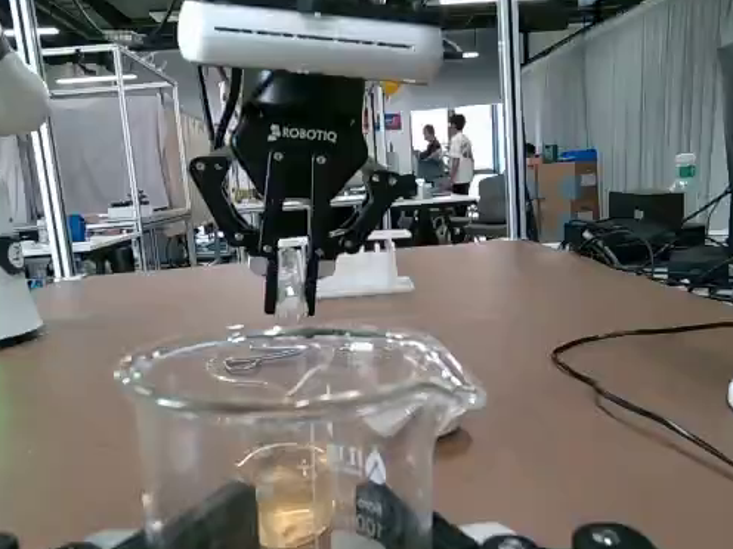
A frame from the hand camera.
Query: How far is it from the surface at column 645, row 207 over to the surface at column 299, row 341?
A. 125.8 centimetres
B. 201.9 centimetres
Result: A.
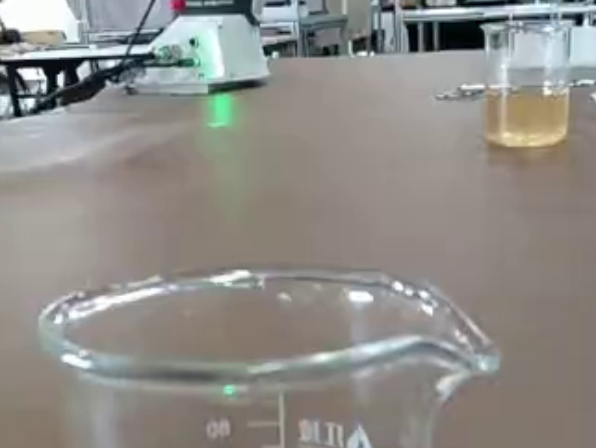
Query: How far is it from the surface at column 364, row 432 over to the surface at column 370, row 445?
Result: 0.2 centimetres
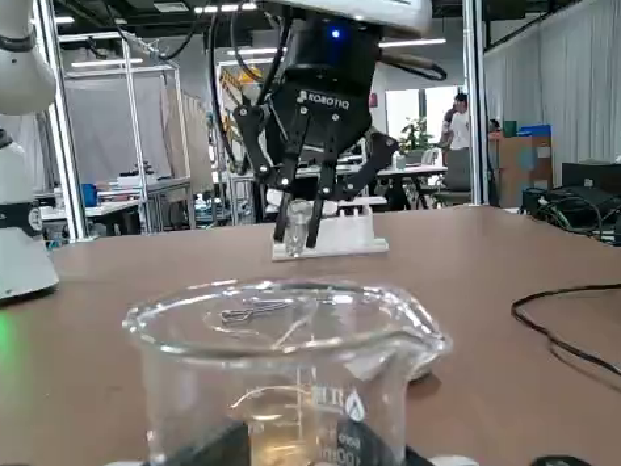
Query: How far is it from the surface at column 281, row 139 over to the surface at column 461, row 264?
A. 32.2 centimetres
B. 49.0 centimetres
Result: B.
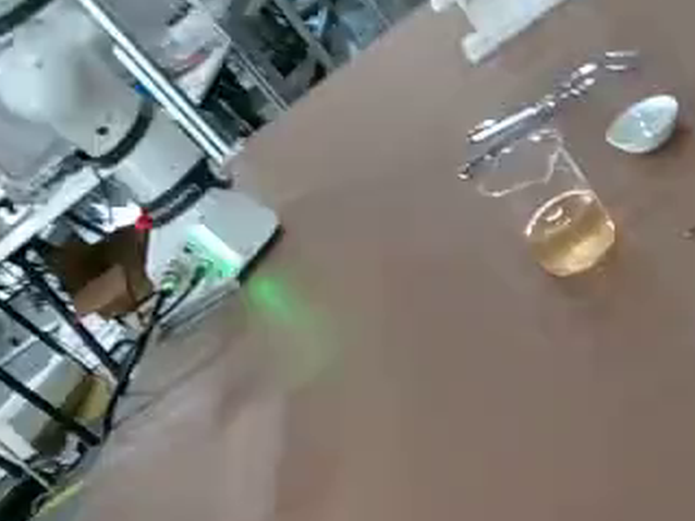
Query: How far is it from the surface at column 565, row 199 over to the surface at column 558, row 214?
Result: 1.4 centimetres
